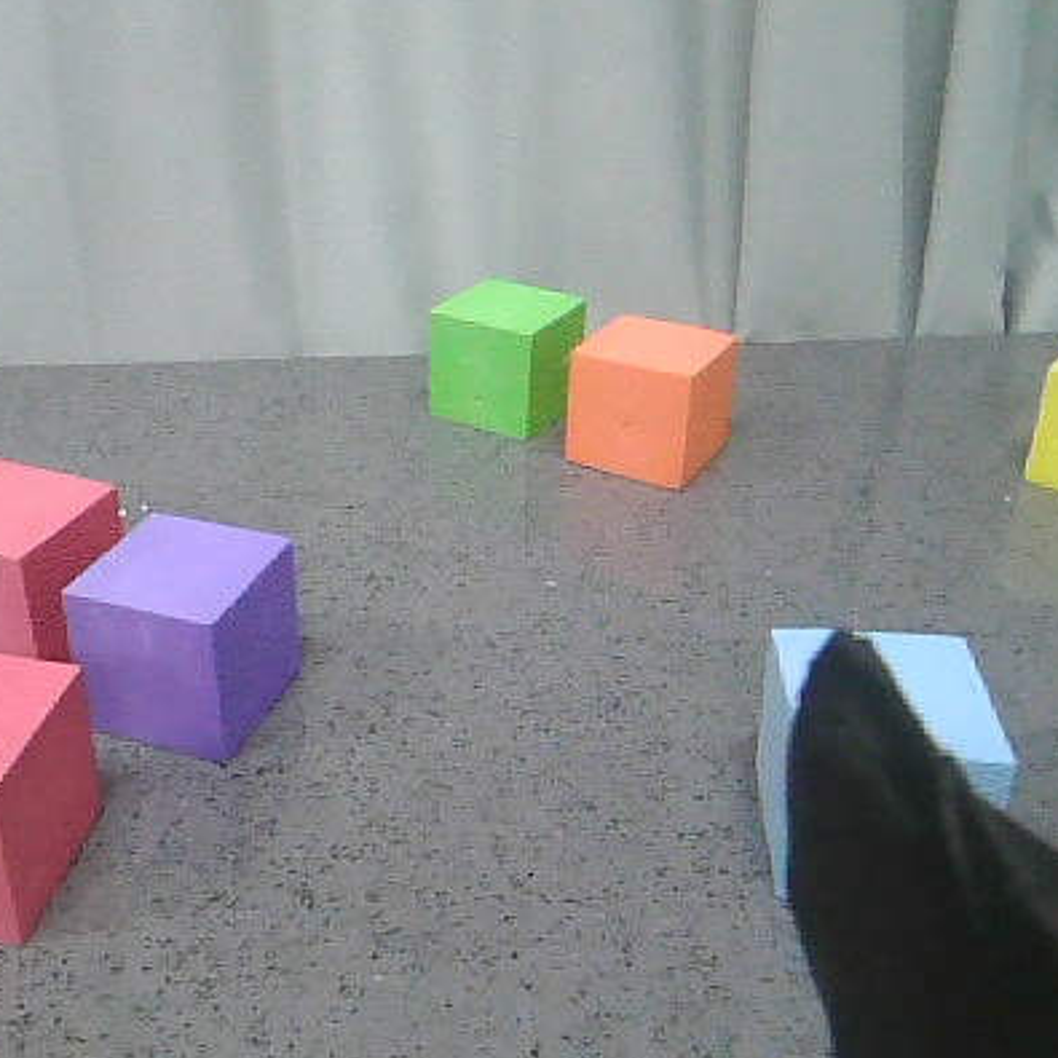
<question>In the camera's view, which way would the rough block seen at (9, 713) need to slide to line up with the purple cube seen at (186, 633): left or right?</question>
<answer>Right.</answer>
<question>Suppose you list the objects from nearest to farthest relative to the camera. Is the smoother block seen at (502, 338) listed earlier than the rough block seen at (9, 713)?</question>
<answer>No.</answer>
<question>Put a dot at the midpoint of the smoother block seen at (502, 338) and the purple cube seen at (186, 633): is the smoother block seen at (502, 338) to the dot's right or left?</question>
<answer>Right.</answer>
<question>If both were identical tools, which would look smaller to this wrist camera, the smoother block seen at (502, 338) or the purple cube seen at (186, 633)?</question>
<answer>The smoother block.</answer>
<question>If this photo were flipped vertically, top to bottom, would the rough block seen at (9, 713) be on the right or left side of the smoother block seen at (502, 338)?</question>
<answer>Left.</answer>
